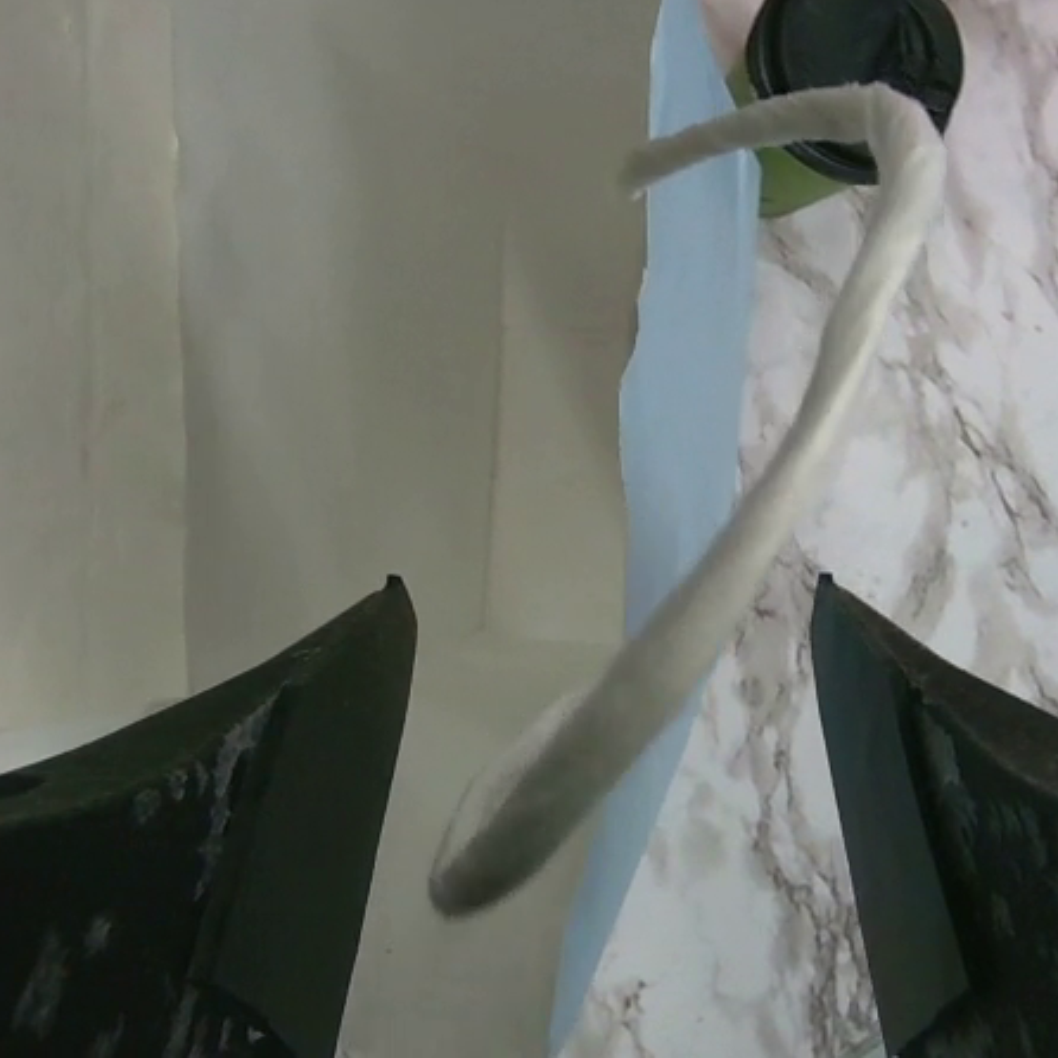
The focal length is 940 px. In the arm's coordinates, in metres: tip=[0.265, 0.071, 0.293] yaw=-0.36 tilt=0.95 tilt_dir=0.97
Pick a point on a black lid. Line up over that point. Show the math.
Black lid: pixel (848, 20)
Spot straight below the gripper: (429, 562)
Offset right in the picture ≈ 0.145 m
Offset up in the picture ≈ 0.209 m
Picture right, in the arm's axes = (cos(yaw), sin(yaw)) = (cos(-0.36), sin(-0.36)) = (0.936, -0.352)
Picture up, in the arm's axes = (-sin(yaw), cos(yaw)) = (0.352, 0.936)
Move = offset right · picture right + offset up · picture up = 0.145 · (0.936, -0.352) + 0.209 · (0.352, 0.936) = (0.209, 0.145) m
Target = tip + move = (0.265, 0.071) + (0.209, 0.145) = (0.474, 0.216) m
Length of the move = √(0.209² + 0.145²) = 0.254 m
Lined up before the move (within 0.02 m)? 0.254 ≥ 0.02, so no
